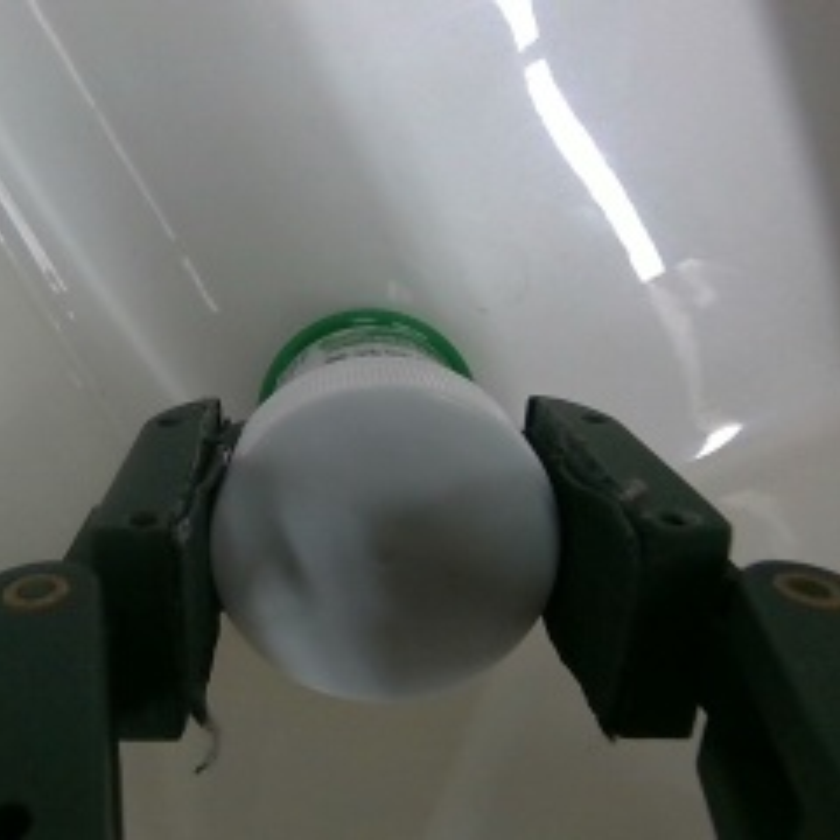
[request] To get to the green cap at pixel (362, 334), which way along the depth axis does the white bottle move, closer to the camera or farther from it?
A: closer B: farther
[reply] B
[request] Which way does the green cap at pixel (362, 334) have to go in the picture to reach the white bottle? Up or down?
A: down B: up
[reply] A
[request] Quick check: is the white bottle less than 6 cm wide?
A: Yes B: No
[reply] A
